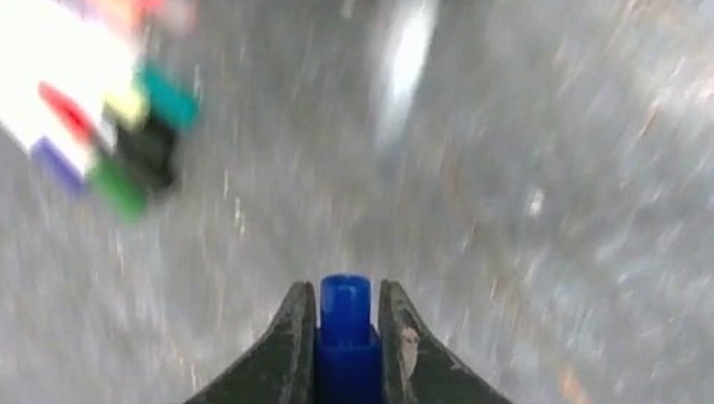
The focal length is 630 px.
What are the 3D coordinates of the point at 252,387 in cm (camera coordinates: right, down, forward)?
(-1.4, 2.5, 8.5)

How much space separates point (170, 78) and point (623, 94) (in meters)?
0.186

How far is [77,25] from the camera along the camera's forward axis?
11.02 inches

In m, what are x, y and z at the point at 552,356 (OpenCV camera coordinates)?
(0.085, 0.067, 0.269)

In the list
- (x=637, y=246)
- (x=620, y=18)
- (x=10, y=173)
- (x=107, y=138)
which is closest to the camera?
(x=620, y=18)

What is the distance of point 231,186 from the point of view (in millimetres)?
285

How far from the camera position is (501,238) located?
25.8cm

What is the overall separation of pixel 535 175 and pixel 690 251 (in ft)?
0.215

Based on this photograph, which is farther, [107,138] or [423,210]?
[107,138]

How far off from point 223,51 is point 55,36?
0.084 m

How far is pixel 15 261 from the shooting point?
1.111ft

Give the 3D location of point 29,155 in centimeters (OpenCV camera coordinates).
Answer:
(-16.3, -2.3, 31.1)

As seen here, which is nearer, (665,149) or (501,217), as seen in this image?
(665,149)

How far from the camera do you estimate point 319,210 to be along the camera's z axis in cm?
27.7

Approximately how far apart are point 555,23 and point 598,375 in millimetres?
148

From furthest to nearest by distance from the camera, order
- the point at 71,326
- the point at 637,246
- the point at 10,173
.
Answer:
the point at 71,326 > the point at 10,173 > the point at 637,246

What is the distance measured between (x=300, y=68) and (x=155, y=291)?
0.141 meters

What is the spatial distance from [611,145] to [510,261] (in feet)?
0.202

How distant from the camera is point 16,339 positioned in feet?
1.177

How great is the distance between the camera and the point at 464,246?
0.865ft

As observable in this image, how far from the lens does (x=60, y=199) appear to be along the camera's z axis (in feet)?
1.036

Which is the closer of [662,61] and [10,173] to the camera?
[662,61]

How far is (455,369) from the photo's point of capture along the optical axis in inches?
3.59
